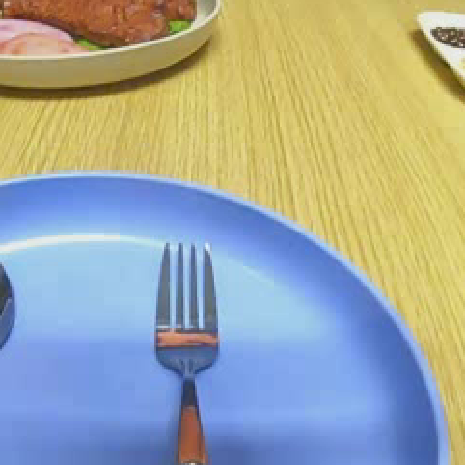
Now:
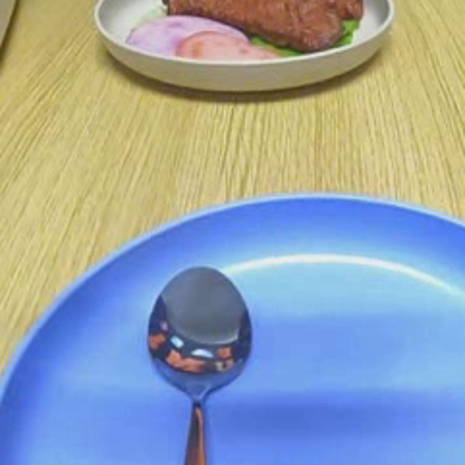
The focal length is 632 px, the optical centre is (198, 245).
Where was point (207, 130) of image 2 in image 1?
[15, 124]
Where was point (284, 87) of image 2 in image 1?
[98, 83]
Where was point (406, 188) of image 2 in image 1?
[200, 174]
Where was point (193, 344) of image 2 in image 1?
out of view
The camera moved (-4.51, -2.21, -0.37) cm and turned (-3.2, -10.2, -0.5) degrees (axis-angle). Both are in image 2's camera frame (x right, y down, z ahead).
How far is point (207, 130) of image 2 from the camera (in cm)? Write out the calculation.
In image 1: (15, 124)
Lens distortion: too large to triangulate
Estimated depth ≈ 32.9 cm
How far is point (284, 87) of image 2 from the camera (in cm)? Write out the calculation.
In image 1: (98, 83)
Lens distortion: too large to triangulate
Estimated depth ≈ 34.1 cm
